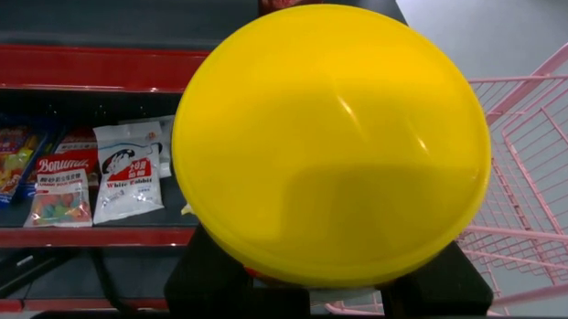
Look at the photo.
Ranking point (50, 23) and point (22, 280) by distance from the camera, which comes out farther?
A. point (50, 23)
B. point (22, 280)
B. point (22, 280)
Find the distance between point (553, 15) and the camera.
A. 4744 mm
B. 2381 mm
B. 2381 mm
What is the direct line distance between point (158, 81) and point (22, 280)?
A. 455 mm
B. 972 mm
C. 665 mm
B. 972 mm
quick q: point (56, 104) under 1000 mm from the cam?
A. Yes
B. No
A. Yes
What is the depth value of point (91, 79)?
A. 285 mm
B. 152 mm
A. 285 mm
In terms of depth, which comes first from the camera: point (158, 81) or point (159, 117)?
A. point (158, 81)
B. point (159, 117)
A. point (158, 81)
